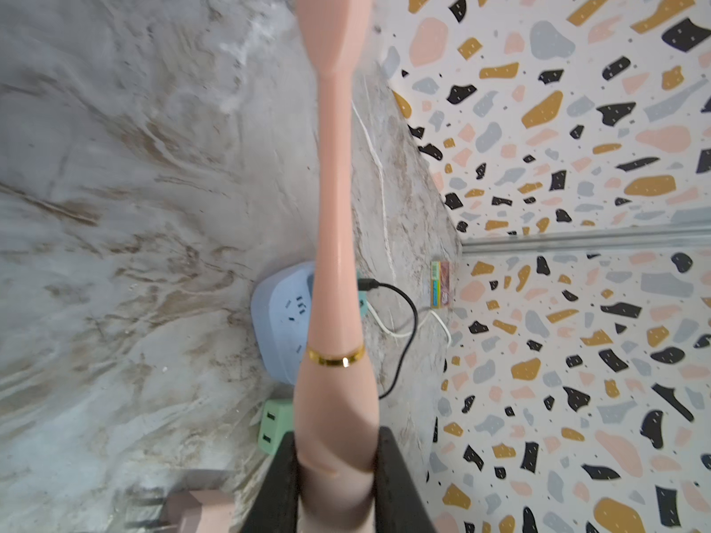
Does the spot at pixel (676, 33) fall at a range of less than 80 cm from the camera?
yes
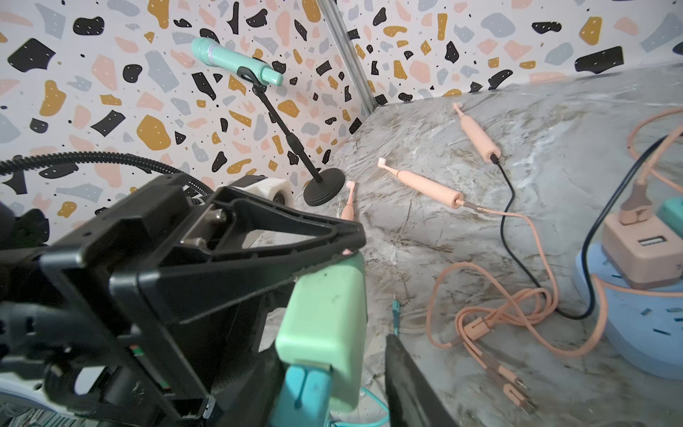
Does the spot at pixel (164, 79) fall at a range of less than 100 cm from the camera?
yes
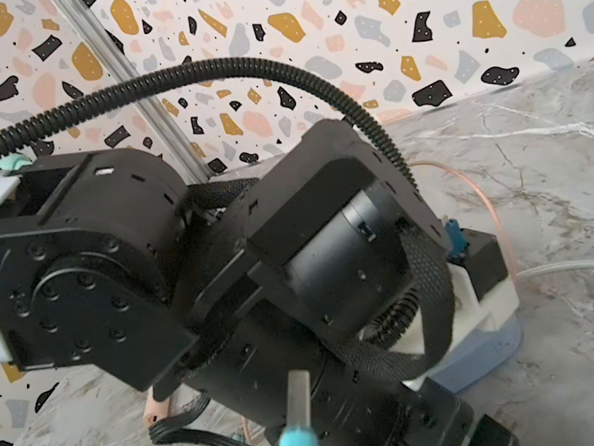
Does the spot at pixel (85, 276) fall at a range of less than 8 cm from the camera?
no
